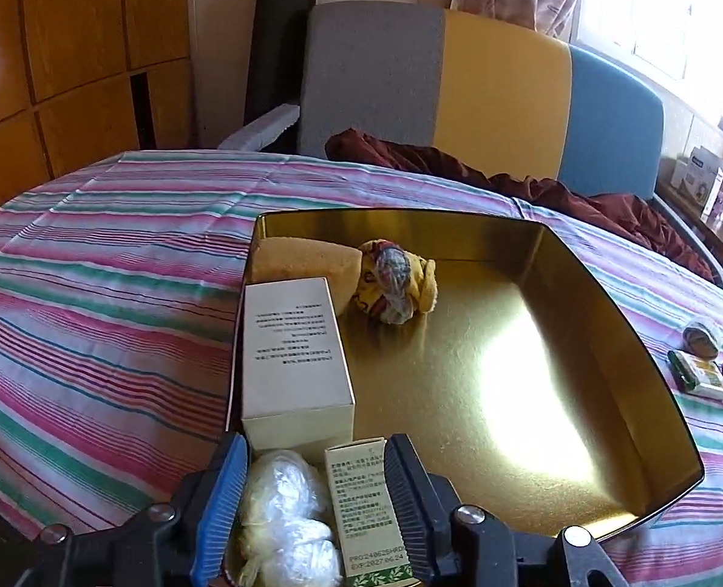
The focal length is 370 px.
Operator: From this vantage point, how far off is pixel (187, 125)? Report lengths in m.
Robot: 1.20
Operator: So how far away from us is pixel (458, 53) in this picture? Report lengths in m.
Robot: 0.85
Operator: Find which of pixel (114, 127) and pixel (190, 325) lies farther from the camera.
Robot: pixel (114, 127)
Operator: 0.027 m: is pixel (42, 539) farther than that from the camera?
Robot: Yes.
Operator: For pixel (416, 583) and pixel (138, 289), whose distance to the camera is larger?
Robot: pixel (138, 289)
